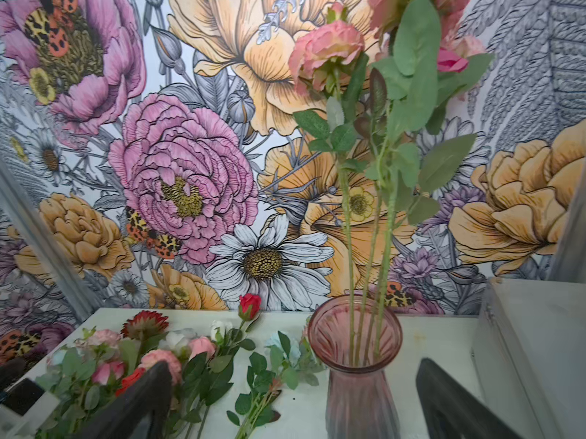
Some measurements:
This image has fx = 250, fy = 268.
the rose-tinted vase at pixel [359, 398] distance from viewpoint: 26.7 centimetres
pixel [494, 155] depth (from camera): 40.1 centimetres
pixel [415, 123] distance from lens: 20.3 centimetres
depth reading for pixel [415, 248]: 49.5 centimetres
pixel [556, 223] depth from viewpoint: 42.4 centimetres
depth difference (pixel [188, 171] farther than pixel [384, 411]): 24.0 centimetres
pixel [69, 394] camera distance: 46.8 centimetres
